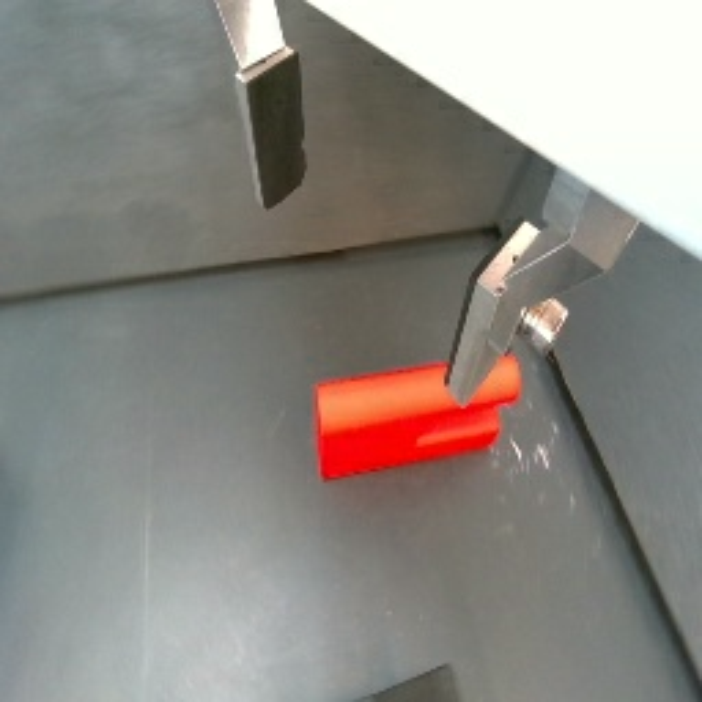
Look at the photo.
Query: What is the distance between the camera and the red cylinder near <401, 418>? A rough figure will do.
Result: Roughly 21 centimetres
